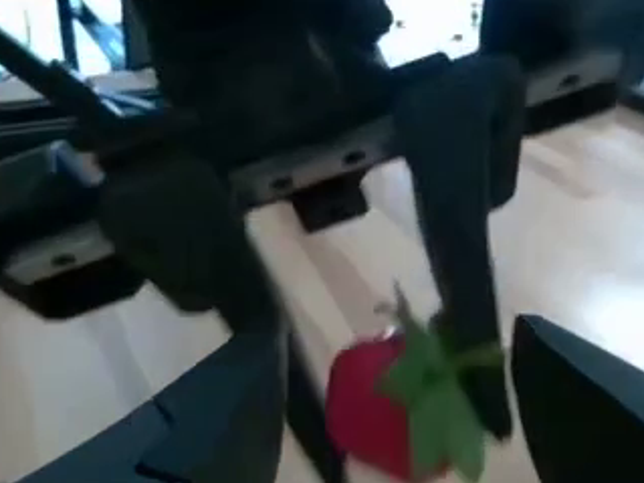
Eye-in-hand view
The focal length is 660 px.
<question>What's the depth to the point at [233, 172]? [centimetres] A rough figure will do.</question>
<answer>Roughly 17 centimeters</answer>
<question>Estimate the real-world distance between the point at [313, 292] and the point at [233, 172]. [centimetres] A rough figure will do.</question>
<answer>Roughly 20 centimeters</answer>
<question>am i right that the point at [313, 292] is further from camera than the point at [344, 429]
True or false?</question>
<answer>True</answer>
